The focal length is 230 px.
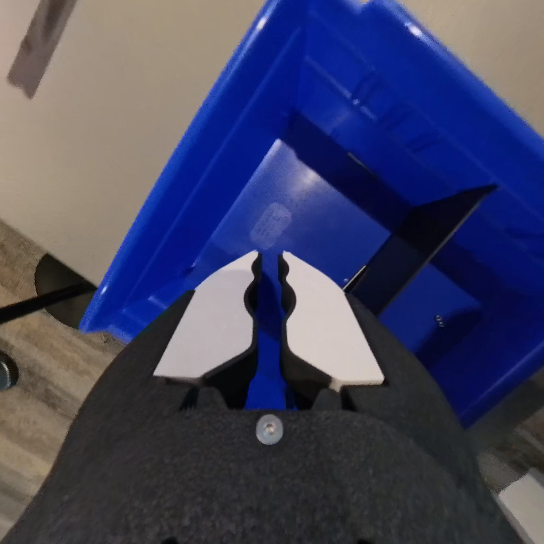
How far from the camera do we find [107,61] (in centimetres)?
19.1

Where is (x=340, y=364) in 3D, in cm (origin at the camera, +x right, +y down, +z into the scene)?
(2.0, 2.7, 6.7)

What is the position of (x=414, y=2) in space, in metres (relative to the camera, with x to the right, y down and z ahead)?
(0.109, -0.206, 0.174)

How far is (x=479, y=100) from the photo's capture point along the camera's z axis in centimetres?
10.0

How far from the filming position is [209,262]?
0.223 metres

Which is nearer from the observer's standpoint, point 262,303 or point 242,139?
point 242,139

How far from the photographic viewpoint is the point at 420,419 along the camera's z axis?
0.055 metres

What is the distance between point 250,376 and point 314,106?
0.632ft

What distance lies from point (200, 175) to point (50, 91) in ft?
0.627

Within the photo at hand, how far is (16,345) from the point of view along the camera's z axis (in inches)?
44.34

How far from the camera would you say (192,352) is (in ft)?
0.227

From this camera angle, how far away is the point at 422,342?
0.233m

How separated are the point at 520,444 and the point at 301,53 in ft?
6.091

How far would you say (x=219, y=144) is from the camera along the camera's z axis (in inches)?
5.04

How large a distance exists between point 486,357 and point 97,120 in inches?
15.87

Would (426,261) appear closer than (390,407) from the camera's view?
No

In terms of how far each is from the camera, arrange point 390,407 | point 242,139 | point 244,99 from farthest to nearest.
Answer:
point 242,139 > point 244,99 > point 390,407

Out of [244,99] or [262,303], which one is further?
[262,303]

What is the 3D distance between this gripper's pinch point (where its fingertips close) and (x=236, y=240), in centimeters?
8.3

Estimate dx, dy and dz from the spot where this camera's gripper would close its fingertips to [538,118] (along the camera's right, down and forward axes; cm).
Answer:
(22.0, -11.7, 4.4)

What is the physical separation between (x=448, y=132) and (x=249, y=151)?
0.120 metres

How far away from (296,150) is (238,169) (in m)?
0.061

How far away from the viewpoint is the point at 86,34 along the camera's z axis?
7.37 inches

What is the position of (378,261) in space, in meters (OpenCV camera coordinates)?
(0.093, -0.009, 0.198)

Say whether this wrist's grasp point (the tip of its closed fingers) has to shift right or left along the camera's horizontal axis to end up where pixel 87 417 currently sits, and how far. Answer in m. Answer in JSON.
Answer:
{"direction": "left", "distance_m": 0.043}

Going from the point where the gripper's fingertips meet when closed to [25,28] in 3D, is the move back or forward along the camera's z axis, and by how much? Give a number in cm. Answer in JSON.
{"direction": "forward", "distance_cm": 4.4}

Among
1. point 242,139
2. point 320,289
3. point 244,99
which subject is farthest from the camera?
point 242,139
